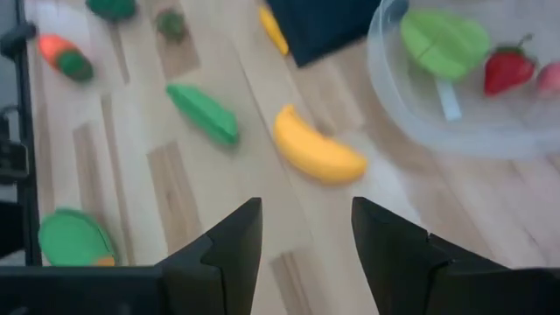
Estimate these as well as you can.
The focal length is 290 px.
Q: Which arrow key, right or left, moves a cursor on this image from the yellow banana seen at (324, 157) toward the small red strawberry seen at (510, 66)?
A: right
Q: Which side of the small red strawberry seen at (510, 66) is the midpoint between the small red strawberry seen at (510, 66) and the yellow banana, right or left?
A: left
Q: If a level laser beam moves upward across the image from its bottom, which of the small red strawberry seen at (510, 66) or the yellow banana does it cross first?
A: the yellow banana
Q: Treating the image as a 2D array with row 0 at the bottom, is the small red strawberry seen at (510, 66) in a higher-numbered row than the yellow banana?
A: yes
